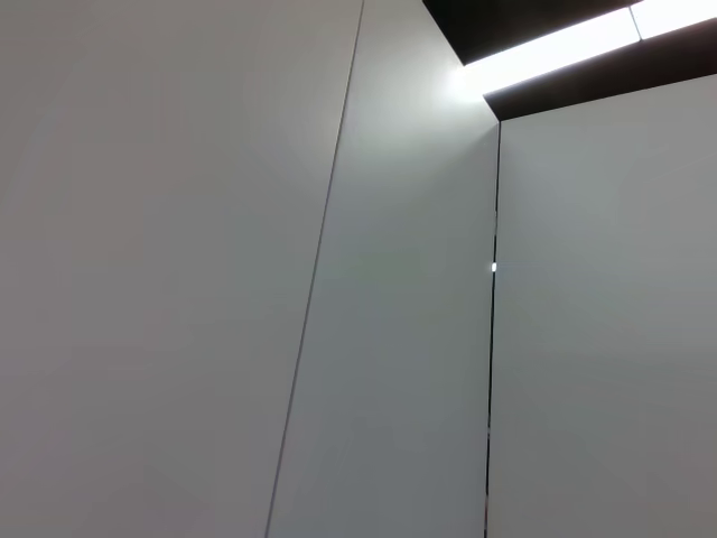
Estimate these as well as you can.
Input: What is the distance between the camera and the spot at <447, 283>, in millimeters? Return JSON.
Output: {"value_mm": 931}
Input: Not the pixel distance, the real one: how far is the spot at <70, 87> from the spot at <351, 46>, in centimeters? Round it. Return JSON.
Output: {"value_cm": 40}
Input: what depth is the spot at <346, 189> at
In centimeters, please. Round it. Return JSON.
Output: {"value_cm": 72}
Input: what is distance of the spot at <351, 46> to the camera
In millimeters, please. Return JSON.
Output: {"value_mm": 762}
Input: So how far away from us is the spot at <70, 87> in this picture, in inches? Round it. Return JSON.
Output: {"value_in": 17}
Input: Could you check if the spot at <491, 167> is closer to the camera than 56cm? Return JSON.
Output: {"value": false}
